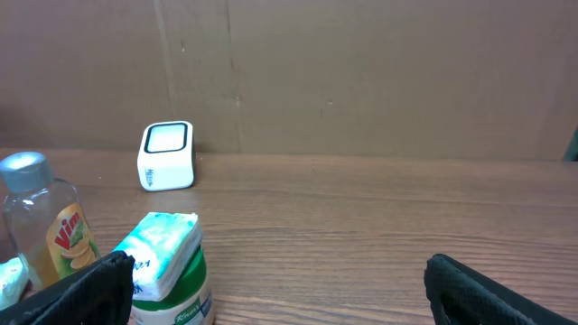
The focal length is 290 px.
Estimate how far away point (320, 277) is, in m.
0.328
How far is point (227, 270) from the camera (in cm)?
34.1
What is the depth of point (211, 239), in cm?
39.2
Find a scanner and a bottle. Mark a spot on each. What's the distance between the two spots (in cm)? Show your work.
Scanner: at (167, 155), depth ≈ 49.4 cm
Bottle: at (41, 225), depth ≈ 25.0 cm
Difference in the image plane ≈ 6.5 cm
Depth difference = 49.4 − 25.0 = 24.4 cm
Straight-line distance = √(difference in the image plane² + depth difference²) = √(6.5² + 24.4²) = 25.3 cm
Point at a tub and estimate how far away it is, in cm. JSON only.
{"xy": [190, 287], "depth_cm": 23.3}
